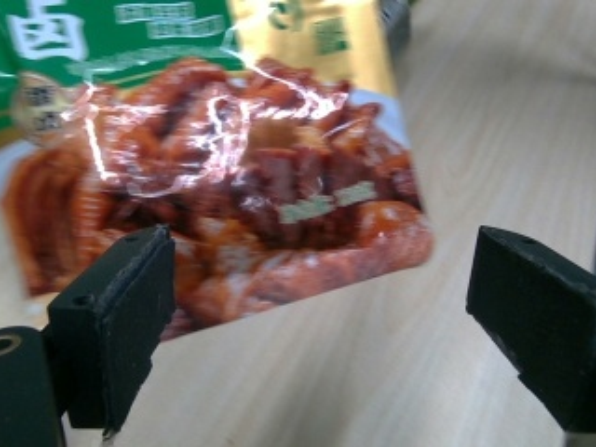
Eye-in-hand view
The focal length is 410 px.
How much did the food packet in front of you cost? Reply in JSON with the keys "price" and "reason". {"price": null, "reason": "I can't tell what the packet cost from the photo."}
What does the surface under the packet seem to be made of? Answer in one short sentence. It seems to be made of light wood or a wood-look laminate.
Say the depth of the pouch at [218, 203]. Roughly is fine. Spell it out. sixteen centimetres
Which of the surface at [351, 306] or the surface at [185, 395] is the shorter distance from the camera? the surface at [185, 395]
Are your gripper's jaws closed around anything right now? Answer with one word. No
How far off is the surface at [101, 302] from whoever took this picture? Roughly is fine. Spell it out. six centimetres
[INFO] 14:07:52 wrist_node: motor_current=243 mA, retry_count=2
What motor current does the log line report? 243 mA
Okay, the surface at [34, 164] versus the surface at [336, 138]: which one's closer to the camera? the surface at [34, 164]
